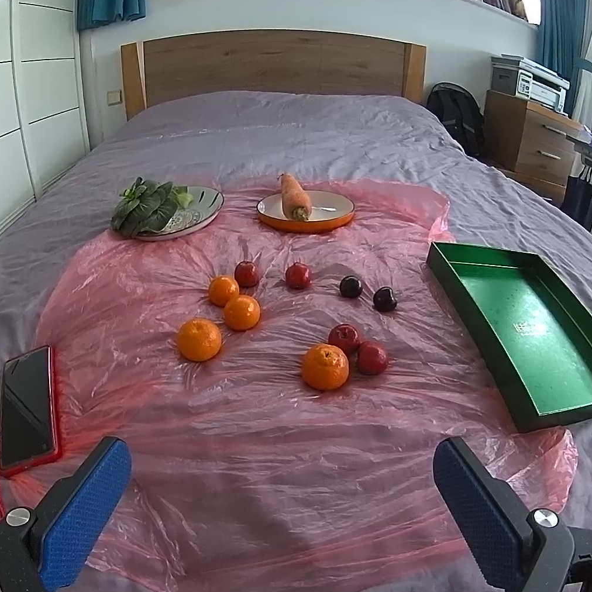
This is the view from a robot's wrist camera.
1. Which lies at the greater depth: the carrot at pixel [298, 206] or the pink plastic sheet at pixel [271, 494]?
It would be the carrot.
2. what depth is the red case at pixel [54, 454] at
The depth is 27.0 cm.
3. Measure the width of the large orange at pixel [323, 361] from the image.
Maybe 4.4 cm.
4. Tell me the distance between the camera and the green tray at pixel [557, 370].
It's 33.4 cm away.
